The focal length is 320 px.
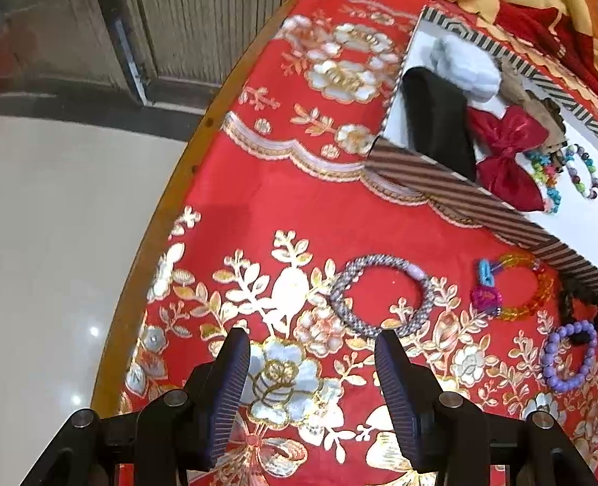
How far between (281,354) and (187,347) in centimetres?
5.3

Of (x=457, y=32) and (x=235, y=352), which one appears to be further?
(x=457, y=32)

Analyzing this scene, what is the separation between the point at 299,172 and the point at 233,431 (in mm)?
163

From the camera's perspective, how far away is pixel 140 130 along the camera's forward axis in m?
1.143

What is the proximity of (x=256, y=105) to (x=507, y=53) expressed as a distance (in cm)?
28.6

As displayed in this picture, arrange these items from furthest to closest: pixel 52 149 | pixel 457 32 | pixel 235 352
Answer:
pixel 52 149, pixel 457 32, pixel 235 352

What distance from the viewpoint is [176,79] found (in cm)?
107.6

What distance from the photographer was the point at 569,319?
0.622ft

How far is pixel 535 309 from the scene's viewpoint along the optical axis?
0.192m

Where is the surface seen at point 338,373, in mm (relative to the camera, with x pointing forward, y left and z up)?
(173, -22, -73)

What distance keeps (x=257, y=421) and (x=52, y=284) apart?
115.7 cm

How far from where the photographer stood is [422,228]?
20.8 centimetres

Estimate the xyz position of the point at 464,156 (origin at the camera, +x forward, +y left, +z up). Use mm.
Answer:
(197, -113, 61)

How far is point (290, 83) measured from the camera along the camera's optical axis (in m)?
0.231

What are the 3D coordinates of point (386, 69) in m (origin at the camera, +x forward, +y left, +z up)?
(0.258, -0.077, 0.159)

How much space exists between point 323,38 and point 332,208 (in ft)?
0.587

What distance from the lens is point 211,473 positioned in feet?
0.476

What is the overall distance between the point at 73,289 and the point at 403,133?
1.136m

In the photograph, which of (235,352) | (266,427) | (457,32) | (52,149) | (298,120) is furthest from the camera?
(52,149)

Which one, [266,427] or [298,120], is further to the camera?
[298,120]

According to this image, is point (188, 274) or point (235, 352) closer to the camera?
point (235, 352)

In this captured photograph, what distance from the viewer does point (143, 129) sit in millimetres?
1146

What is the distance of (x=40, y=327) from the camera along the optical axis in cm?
86.4
